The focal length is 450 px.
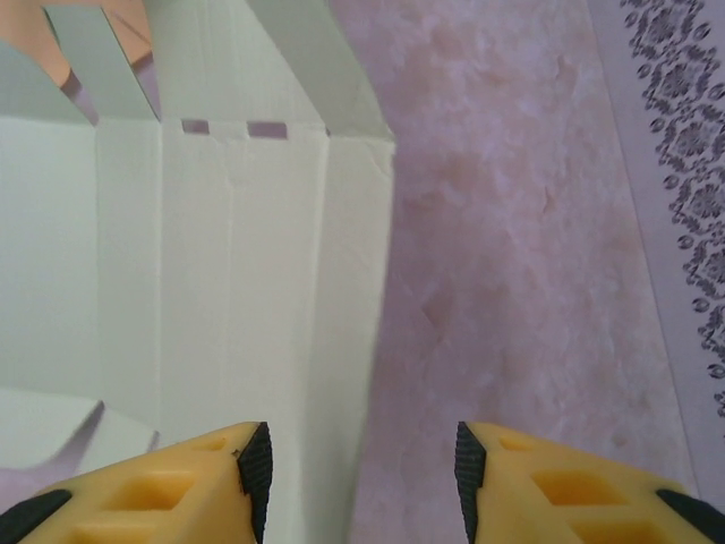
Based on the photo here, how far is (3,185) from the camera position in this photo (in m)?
0.214

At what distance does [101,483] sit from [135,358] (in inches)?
6.45

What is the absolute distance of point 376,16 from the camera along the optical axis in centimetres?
40.1

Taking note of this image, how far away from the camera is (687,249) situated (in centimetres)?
41.3

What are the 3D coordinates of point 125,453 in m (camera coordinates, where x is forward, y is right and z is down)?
(0.224, -0.121, 0.090)

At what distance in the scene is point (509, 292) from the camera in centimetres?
38.7

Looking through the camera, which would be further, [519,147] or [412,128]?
[519,147]

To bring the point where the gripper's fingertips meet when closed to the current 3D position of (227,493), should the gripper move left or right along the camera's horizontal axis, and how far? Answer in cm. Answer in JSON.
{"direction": "left", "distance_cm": 2.1}

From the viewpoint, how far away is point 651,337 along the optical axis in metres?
0.432

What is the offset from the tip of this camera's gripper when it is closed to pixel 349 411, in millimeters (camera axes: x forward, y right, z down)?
(13, -4, -3)

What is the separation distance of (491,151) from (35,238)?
14.00 inches

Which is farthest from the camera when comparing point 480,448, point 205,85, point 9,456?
point 9,456

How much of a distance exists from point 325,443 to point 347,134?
0.251 feet

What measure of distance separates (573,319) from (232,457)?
1.293ft

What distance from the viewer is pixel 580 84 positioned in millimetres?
472

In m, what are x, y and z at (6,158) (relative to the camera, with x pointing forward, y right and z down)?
(0.210, -0.170, -0.057)

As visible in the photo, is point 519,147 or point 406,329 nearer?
point 406,329

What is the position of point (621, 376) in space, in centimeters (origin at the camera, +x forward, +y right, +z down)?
(40.9, 23.9, 9.3)

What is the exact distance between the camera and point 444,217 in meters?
0.381

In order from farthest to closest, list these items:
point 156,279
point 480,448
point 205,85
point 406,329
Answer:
point 406,329
point 156,279
point 205,85
point 480,448

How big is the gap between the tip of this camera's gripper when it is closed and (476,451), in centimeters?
2.4

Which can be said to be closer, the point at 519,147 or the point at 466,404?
the point at 466,404

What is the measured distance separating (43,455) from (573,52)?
0.575 metres

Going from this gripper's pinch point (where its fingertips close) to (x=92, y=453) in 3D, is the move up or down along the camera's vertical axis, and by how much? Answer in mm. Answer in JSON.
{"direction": "down", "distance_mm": 61}

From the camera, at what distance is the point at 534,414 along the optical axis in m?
0.370

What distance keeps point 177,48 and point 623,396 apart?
1.435 ft

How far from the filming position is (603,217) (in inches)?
17.45
